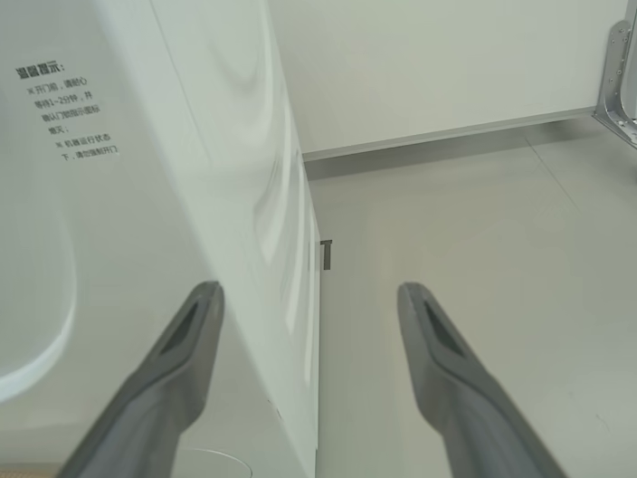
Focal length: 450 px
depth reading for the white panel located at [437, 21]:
89.4 centimeters
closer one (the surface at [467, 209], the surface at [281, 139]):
the surface at [281, 139]
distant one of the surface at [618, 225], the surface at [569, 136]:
the surface at [569, 136]
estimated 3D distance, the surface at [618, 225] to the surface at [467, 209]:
24.6 centimeters
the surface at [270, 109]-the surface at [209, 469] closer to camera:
the surface at [209, 469]
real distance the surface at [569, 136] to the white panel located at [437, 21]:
41.0 centimeters
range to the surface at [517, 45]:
92.0 centimeters
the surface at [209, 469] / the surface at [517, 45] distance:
92.3 centimeters
